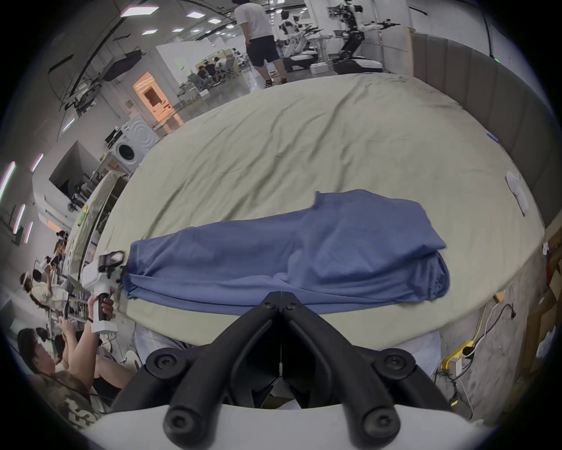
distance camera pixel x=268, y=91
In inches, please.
28.0 in

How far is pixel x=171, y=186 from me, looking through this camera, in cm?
45.5 cm

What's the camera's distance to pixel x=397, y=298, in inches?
6.5 in

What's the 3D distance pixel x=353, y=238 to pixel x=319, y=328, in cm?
15.7 cm

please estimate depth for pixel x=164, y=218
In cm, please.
38.3 cm

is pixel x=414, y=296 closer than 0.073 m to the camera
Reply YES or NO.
NO

